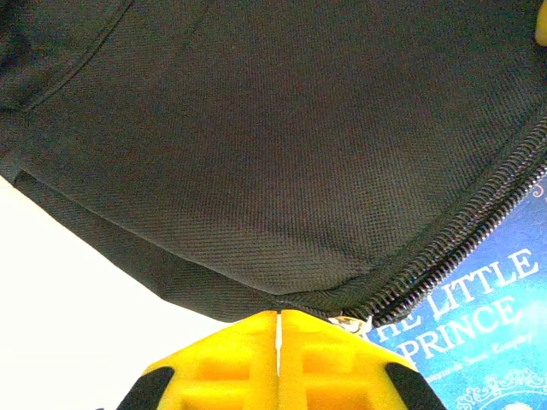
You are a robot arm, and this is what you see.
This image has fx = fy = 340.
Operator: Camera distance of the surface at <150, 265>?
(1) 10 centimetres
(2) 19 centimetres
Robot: 2
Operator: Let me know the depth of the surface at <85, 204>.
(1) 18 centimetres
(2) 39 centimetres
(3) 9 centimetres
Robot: 1
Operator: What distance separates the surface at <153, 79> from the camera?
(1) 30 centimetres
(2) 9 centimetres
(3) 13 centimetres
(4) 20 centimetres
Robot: 4
